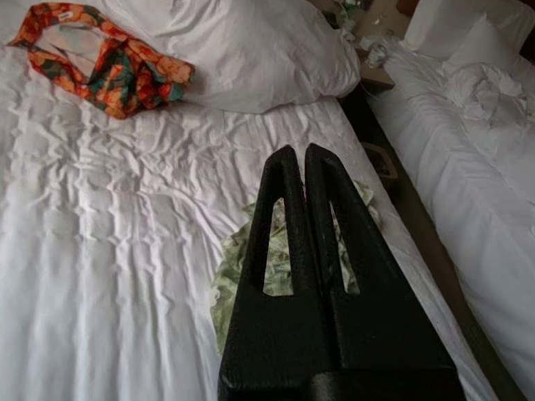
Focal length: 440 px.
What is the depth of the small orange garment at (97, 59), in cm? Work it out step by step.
True span ~ 42.7 cm
Edges: (25, 17), (169, 101)
Span in pixels = sqrt((169 - 25)**2 + (101 - 17)**2) = 167 px
Depth = focal length * true span / span in pixels = 440 * 42.7 / 167 = 112.5 cm
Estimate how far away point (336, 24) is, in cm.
219.1
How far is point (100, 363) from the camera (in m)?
0.64
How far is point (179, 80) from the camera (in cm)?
110.7
